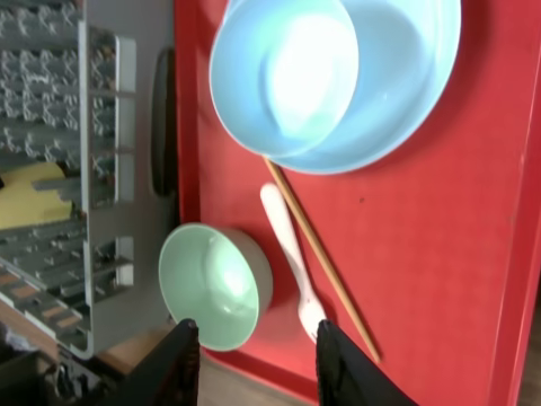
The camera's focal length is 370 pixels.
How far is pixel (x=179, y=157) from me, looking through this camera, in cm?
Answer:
36.3cm
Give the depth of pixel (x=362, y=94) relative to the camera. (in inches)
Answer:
10.7in
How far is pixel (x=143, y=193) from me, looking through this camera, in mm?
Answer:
363mm
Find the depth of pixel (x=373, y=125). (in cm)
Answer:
27.0cm
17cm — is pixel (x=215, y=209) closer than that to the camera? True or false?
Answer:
false
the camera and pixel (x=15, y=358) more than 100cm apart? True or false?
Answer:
true
